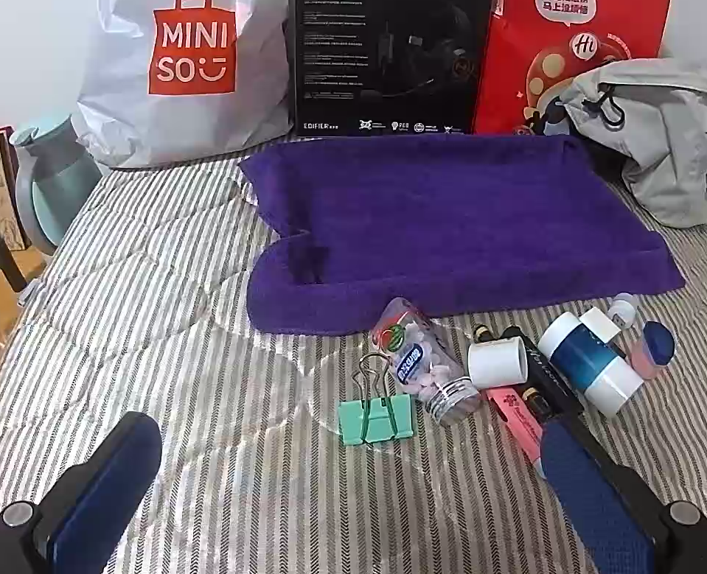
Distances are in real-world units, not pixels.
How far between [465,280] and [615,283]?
14.7cm

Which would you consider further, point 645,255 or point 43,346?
point 645,255

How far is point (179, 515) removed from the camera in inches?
8.42

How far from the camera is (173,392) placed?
271 millimetres

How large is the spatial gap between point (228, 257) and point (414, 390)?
192mm

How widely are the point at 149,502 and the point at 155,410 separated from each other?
6.2cm

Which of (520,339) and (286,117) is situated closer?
(520,339)

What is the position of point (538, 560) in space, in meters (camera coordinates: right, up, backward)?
(0.100, -0.148, -0.198)

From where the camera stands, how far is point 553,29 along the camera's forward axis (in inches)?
15.60

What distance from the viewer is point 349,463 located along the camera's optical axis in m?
0.24

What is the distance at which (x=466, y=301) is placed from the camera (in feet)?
1.02

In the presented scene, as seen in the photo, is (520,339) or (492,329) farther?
(492,329)

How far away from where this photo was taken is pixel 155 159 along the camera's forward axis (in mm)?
445

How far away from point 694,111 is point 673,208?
115 millimetres

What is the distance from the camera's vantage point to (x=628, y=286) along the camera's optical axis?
1.104ft

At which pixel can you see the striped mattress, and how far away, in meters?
(225, 549), 0.203 meters

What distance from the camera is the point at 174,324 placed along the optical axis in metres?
0.31

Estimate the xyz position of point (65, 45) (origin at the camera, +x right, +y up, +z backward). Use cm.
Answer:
(-39.2, 32.9, -45.9)
